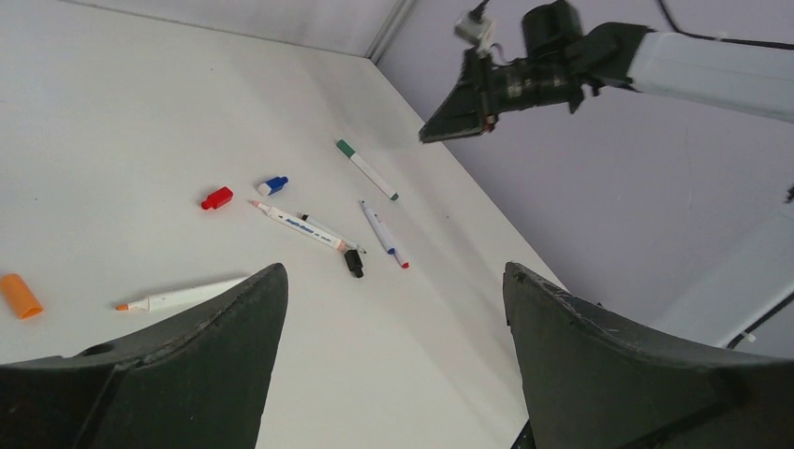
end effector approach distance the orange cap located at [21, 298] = 5.0 centimeters
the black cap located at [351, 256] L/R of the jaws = left
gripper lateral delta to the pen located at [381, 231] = left 2.0 centimeters
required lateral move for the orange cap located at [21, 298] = left
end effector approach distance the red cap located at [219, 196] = 19.9 centimeters
